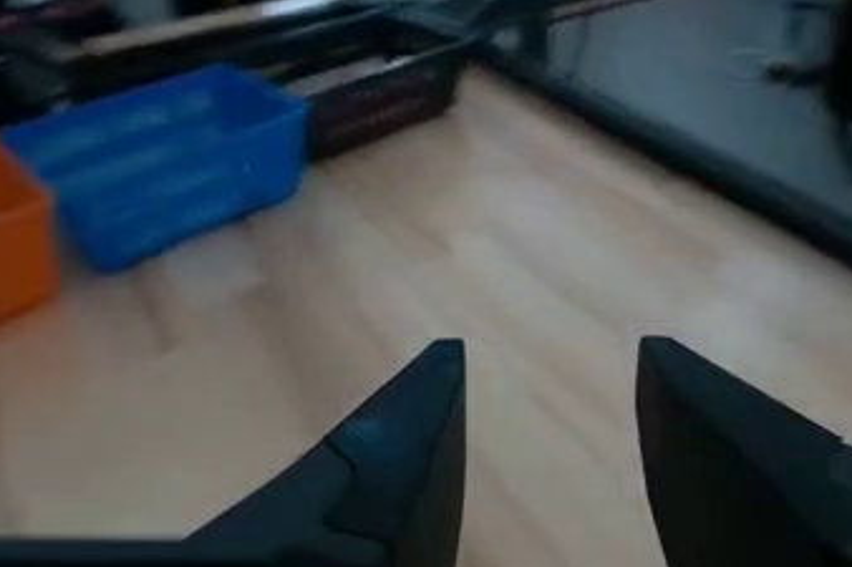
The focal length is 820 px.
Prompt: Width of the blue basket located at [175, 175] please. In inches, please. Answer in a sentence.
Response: Side to side, the width of the blue basket located at [175, 175] is about 5.4 inches.

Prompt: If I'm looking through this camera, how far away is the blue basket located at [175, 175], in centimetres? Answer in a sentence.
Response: The range from the camera to the blue basket located at [175, 175] is 43.6 centimetres.

